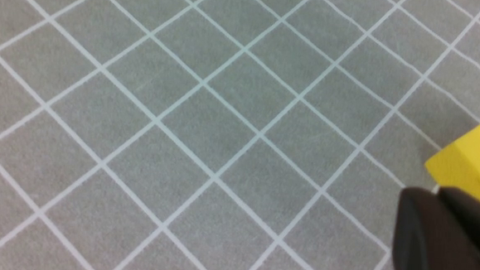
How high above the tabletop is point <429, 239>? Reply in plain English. Point <429, 239> is 182 millimeters above the tabletop.
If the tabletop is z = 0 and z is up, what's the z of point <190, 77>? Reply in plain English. Point <190, 77> is 0 millimeters above the tabletop.
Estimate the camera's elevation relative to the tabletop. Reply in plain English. The lens's height over the tabletop is 262 millimeters.
